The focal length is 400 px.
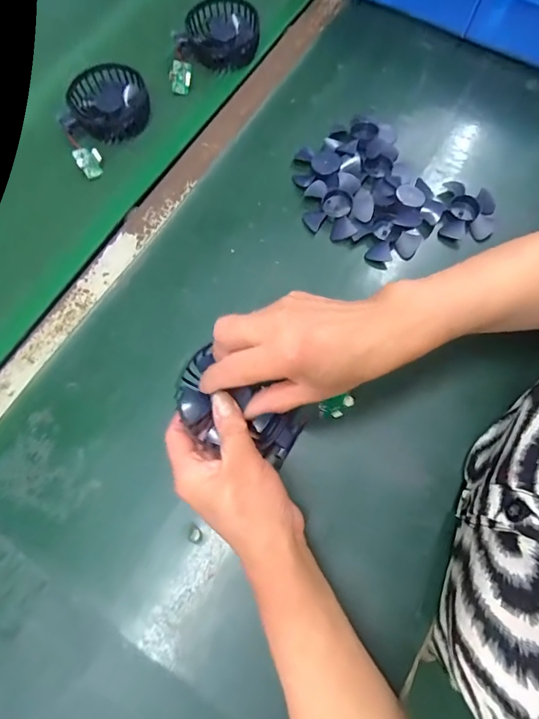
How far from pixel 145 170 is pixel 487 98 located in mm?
419

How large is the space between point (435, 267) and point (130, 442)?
34.8cm

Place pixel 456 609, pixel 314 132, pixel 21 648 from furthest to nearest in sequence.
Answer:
pixel 314 132 > pixel 21 648 > pixel 456 609

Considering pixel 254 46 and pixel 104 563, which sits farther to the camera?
pixel 254 46

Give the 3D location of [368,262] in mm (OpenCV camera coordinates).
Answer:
(102, -100, 410)

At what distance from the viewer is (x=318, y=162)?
43.3cm

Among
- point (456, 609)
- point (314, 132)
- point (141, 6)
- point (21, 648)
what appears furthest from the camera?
point (141, 6)

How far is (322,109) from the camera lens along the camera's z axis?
0.469 metres

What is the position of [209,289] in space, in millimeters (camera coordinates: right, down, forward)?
(-61, -70, 401)

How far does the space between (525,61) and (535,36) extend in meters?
0.034

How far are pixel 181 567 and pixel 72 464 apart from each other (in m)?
0.129

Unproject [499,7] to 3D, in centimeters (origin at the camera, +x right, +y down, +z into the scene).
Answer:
(25.3, -38.9, 44.0)

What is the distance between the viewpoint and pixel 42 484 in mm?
345

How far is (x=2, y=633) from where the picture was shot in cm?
31.1

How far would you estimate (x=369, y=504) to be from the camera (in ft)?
1.116

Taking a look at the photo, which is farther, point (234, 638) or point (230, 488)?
point (234, 638)

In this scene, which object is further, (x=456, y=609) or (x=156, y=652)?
(x=156, y=652)

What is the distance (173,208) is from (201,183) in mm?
42

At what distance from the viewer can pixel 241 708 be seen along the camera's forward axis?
0.991 feet

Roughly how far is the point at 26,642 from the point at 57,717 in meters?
0.059

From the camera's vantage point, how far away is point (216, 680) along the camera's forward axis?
30.6 centimetres

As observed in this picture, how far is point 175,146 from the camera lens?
1.591 feet

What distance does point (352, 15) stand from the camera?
0.507 meters
